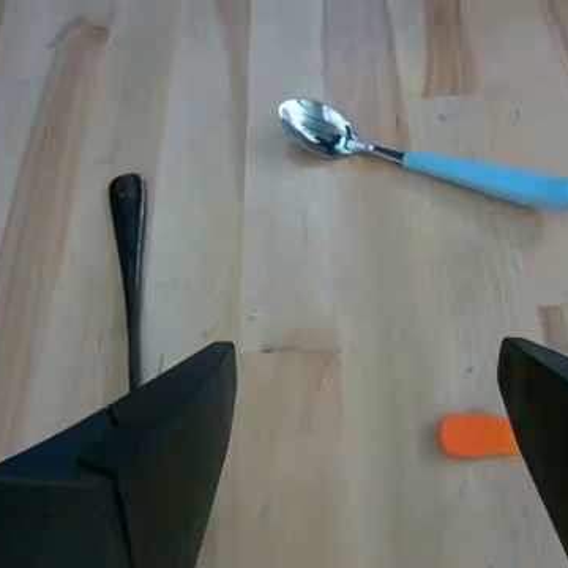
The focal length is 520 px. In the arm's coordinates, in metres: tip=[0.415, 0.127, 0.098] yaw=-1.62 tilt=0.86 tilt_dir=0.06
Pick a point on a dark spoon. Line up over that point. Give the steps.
Dark spoon: pixel (128, 190)
Where the gripper would land: (390, 453)
Offset right in the picture ≈ -0.126 m
Offset up in the picture ≈ 0.129 m
Picture right, in the arm's axes = (cos(yaw), sin(yaw)) = (cos(-1.62), sin(-1.62)) = (-0.049, -0.999)
Picture up, in the arm's axes = (-sin(yaw), cos(yaw)) = (0.999, -0.049)
Move = offset right * picture right + offset up * picture up = -0.126 * (-0.049, -0.999) + 0.129 * (0.999, -0.049) = (0.135, 0.120) m
Goal = tip + move = (0.415, 0.127) + (0.135, 0.120) = (0.550, 0.247) m
Distance to move = sqrt(0.135^2 + 0.120^2) = 0.181 m
Lined up before moving (within 0.02 m)? 0.181 >= 0.02, so no
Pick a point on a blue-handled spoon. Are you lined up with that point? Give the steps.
Blue-handled spoon: pixel (317, 125)
Where the gripper would land: (390, 453)
Offset right in the picture ≈ -0.029 m
Offset up in the picture ≈ 0.157 m
Picture right, in the arm's axes = (cos(yaw), sin(yaw)) = (cos(-1.62), sin(-1.62)) = (-0.049, -0.999)
Picture up, in the arm's axes = (-sin(yaw), cos(yaw)) = (0.999, -0.049)
Move = offset right * picture right + offset up * picture up = -0.029 * (-0.049, -0.999) + 0.157 * (0.999, -0.049) = (0.158, 0.021) m
Goal = tip + move = (0.415, 0.127) + (0.158, 0.021) = (0.573, 0.148) m
Distance to move = sqrt(0.158^2 + 0.021^2) = 0.159 m
Lined up (within 0.02 m)? 0.159 >= 0.02, so no
